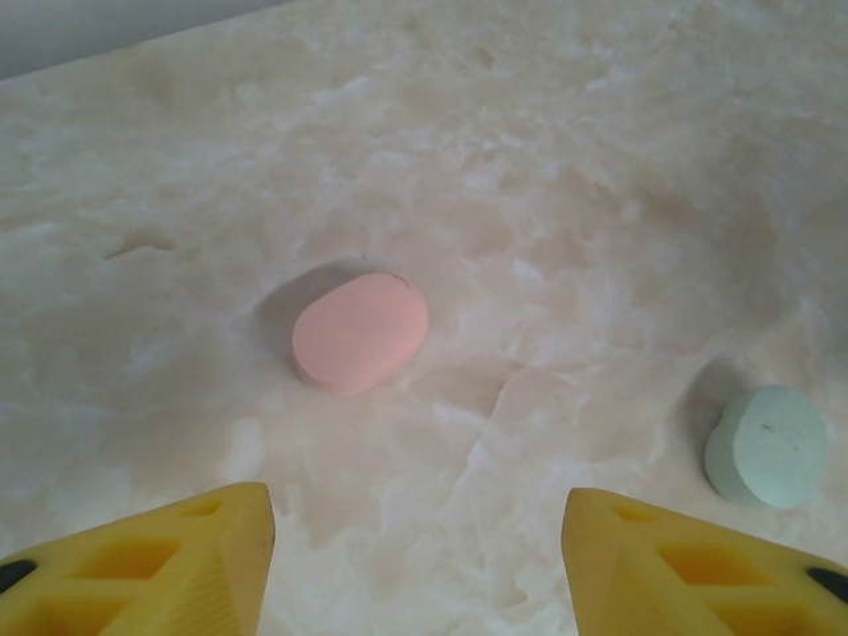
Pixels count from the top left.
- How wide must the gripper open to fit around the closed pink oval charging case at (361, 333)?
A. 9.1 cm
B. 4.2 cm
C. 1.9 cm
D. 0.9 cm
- B
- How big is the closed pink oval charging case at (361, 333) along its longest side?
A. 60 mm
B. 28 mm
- A
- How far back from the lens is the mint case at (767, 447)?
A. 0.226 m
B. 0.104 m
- A
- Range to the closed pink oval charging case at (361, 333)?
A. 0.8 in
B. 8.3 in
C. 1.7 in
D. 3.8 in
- B
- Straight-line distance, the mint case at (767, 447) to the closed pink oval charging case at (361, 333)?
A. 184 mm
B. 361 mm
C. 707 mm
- A
